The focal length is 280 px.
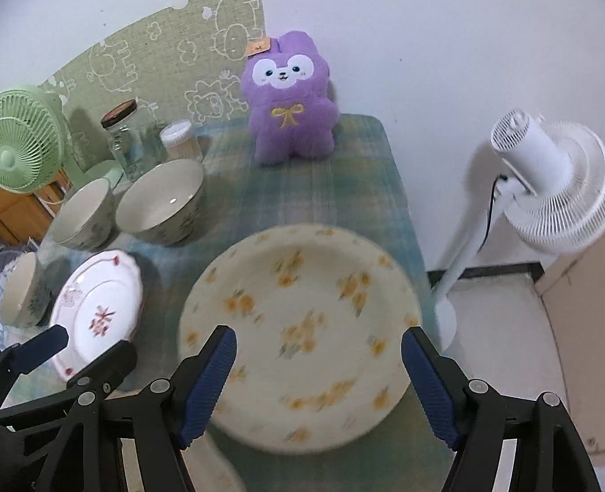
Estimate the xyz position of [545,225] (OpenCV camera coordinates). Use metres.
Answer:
(0.423, -0.043, 0.342)

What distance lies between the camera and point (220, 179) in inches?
15.58

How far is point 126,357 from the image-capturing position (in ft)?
0.396

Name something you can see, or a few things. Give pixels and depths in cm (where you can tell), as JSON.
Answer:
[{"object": "round yellow-flowered plate", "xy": [300, 332], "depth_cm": 23.8}, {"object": "purple plush toy", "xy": [289, 102], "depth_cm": 34.5}, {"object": "white fan", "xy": [552, 180]}]

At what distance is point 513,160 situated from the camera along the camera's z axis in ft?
1.118

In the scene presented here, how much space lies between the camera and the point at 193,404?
0.069 metres

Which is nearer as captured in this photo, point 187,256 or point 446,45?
point 187,256

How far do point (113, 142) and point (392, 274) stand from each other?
46.1cm

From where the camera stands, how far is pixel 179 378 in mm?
76

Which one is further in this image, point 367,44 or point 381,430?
point 367,44

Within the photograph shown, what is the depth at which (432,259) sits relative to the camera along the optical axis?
867 millimetres

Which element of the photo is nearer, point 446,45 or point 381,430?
point 381,430

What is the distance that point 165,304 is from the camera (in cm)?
27.6

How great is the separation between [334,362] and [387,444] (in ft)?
0.281

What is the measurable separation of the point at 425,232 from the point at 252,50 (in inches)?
26.00

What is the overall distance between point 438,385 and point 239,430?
15.8cm

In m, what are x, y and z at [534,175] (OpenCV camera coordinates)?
(0.391, -0.128, 0.334)

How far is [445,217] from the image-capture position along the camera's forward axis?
0.702 meters
